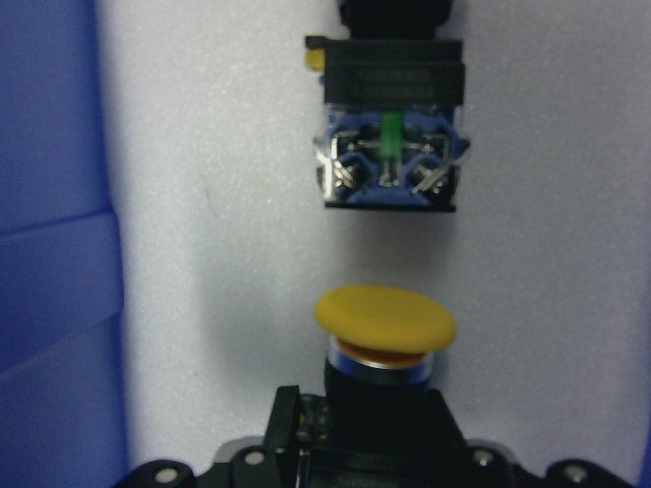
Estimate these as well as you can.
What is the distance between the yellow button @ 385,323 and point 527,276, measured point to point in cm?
5.5 centimeters.
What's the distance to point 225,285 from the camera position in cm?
16.0 centimeters.
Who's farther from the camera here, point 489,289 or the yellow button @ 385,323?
Point 489,289.
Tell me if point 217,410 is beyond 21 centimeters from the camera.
No.
